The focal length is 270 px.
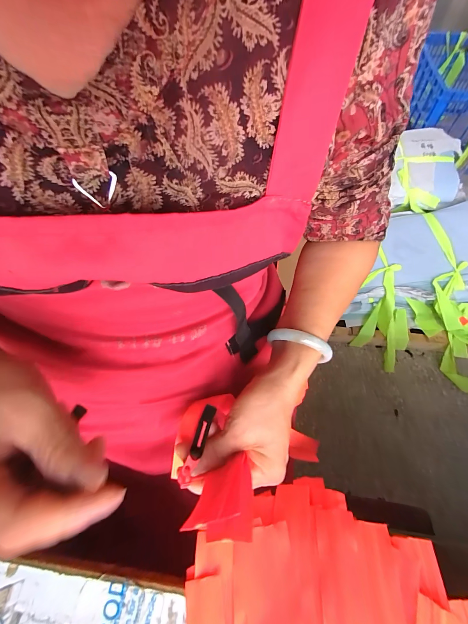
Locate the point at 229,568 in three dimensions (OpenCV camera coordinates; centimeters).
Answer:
(-0.4, 21.8, 23.7)

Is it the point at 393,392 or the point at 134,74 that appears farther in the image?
the point at 393,392

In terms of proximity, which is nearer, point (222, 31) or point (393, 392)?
point (222, 31)

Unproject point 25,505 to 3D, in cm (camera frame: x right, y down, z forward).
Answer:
(-9.7, 8.9, 12.7)

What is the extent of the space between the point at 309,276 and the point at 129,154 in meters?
0.218

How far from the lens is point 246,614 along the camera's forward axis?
219mm

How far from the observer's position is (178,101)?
14.5 centimetres

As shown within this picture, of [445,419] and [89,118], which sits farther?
[445,419]

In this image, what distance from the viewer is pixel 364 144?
0.191 m

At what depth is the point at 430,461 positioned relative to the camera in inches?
36.79

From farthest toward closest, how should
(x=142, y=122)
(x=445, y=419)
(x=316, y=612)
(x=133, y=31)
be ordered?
(x=445, y=419)
(x=316, y=612)
(x=142, y=122)
(x=133, y=31)

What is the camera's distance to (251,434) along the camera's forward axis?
0.227 m

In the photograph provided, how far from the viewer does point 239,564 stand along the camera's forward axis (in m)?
0.237

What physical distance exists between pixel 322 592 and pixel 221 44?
0.376 m

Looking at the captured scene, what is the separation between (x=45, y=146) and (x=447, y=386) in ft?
4.434

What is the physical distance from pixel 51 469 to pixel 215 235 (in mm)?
161

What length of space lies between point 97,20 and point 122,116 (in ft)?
0.126

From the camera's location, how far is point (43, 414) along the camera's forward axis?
0.503ft

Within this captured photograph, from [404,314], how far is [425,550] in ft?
3.070

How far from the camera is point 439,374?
1.064 meters

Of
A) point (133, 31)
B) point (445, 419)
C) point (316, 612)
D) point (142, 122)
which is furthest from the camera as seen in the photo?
point (445, 419)

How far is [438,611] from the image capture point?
22.1 cm

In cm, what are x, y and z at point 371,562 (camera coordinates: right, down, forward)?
(11.8, 21.3, 23.7)
